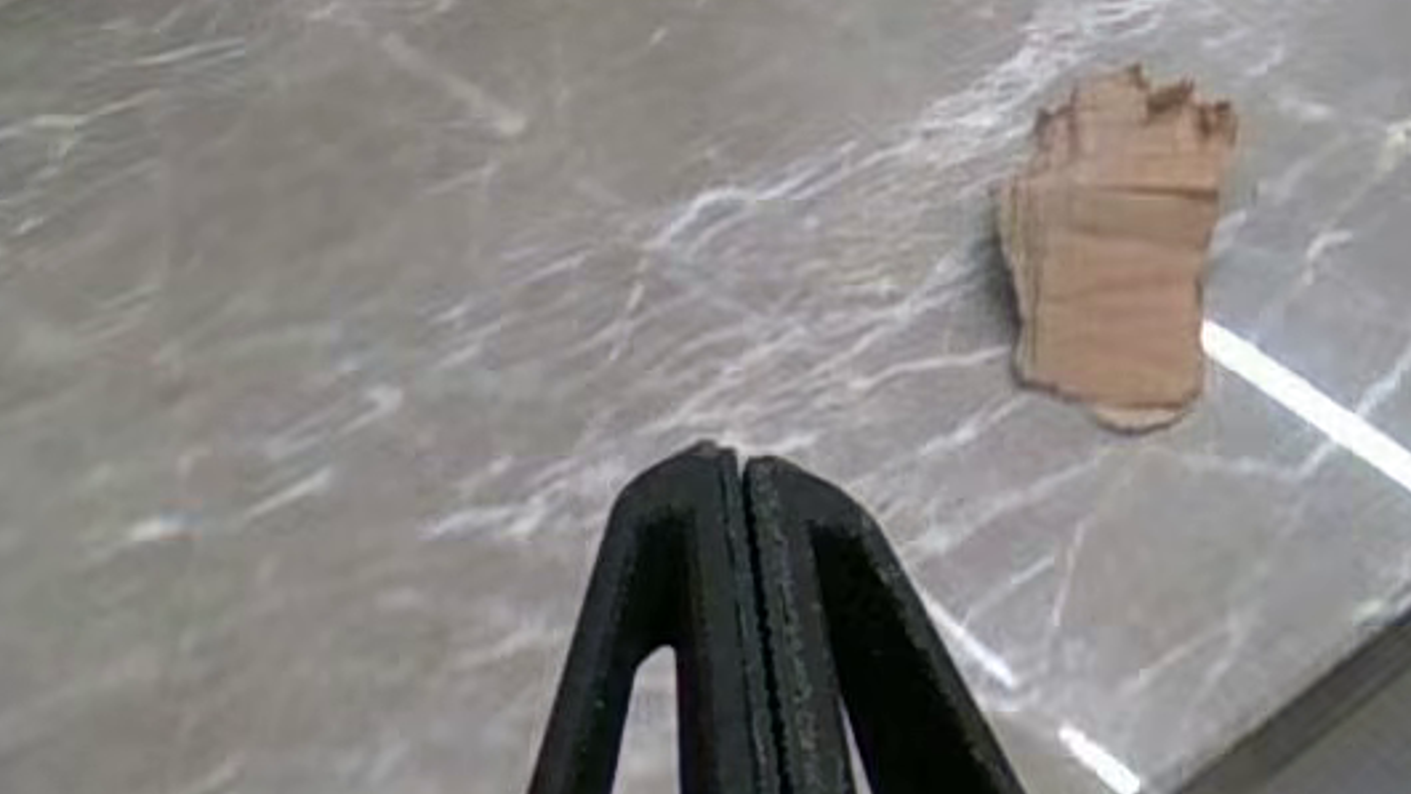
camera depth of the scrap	415 millimetres.
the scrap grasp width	51 millimetres.
